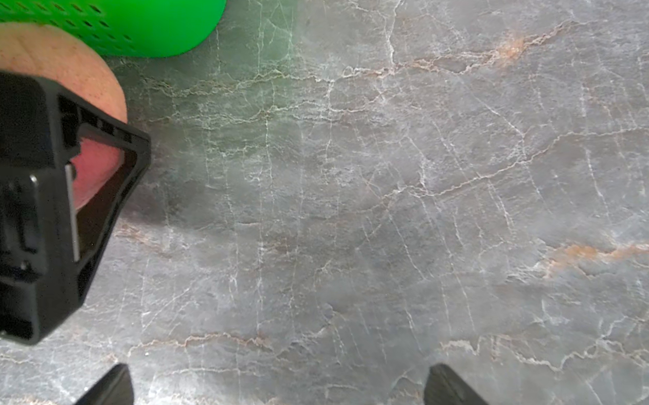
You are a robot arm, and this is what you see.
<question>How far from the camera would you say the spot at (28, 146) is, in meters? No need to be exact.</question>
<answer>~0.08 meters.</answer>
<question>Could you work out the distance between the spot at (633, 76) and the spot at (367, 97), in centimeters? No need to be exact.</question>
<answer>~13 centimeters.</answer>
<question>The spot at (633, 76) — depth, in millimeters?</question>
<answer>~199 millimeters.</answer>
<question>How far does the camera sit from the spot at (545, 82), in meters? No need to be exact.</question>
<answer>~0.19 meters.</answer>
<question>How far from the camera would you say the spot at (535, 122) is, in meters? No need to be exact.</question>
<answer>~0.19 meters.</answer>
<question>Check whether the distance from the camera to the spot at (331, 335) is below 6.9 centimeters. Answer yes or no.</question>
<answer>No.</answer>
